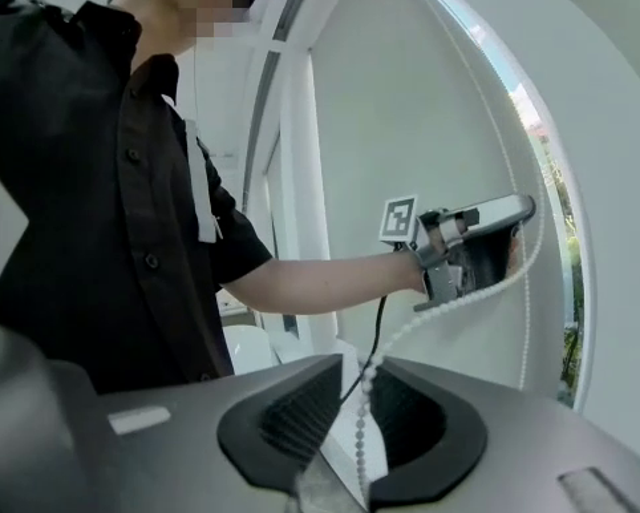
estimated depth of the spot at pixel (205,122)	185.5 centimetres
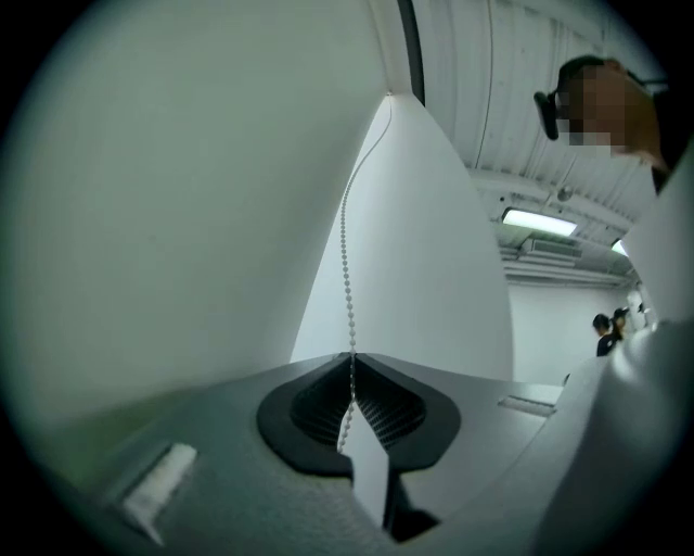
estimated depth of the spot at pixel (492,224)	169.1 centimetres
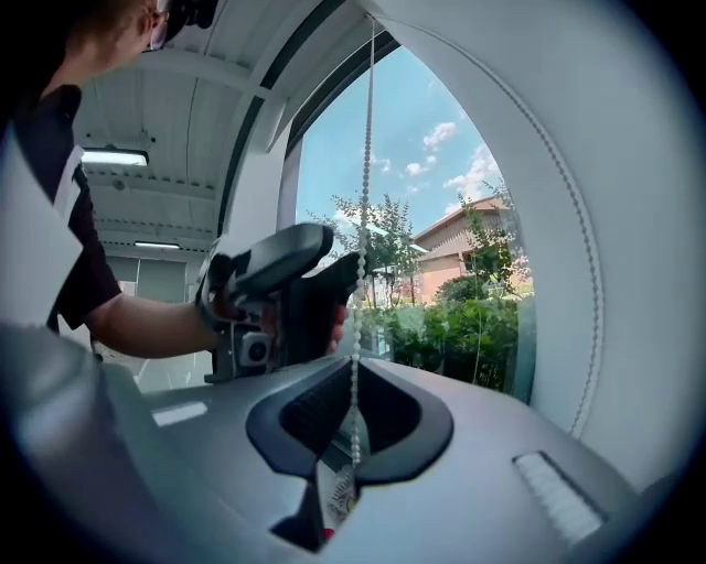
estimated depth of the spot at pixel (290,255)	8.7 centimetres
